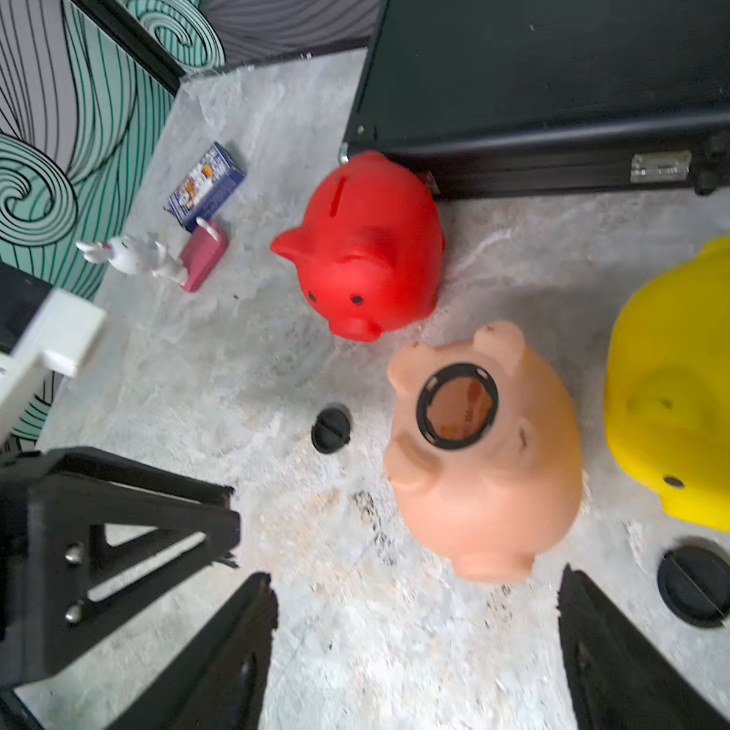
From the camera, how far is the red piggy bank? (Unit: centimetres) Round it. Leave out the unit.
24
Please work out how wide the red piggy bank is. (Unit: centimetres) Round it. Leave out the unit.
11
